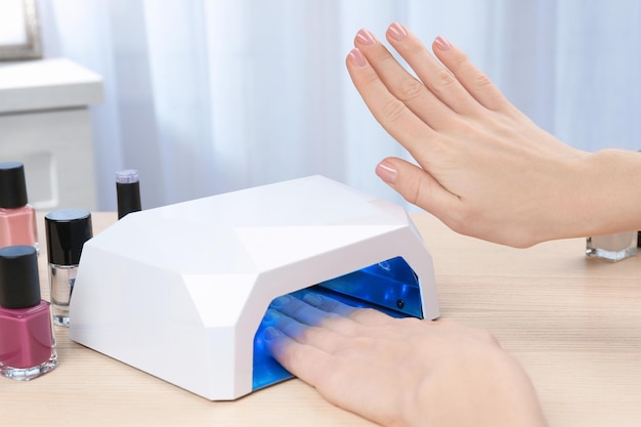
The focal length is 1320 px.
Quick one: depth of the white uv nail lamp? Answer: about 731 millimeters
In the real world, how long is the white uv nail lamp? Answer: about 207 millimeters
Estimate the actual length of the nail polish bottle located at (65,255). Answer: about 71 millimeters
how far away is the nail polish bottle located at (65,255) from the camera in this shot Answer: about 811 millimeters
